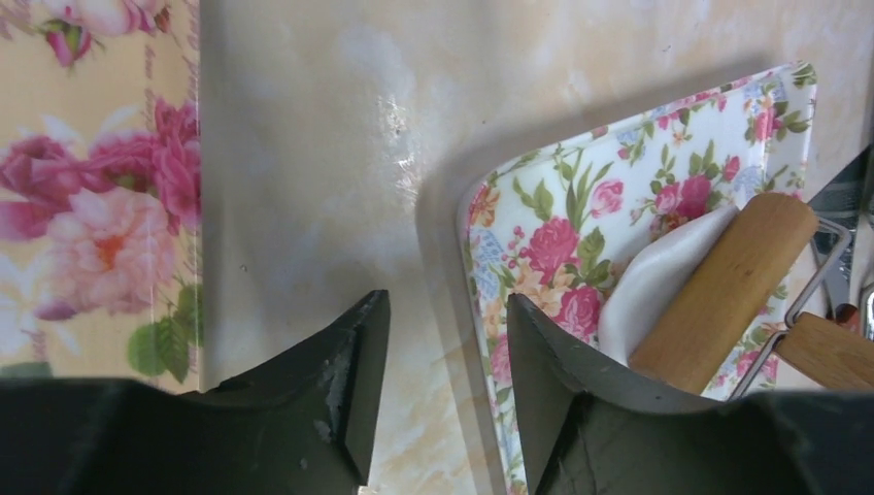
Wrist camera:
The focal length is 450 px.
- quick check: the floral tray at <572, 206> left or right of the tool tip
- Right.
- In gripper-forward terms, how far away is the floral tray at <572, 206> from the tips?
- About 4.8 cm, forward only.
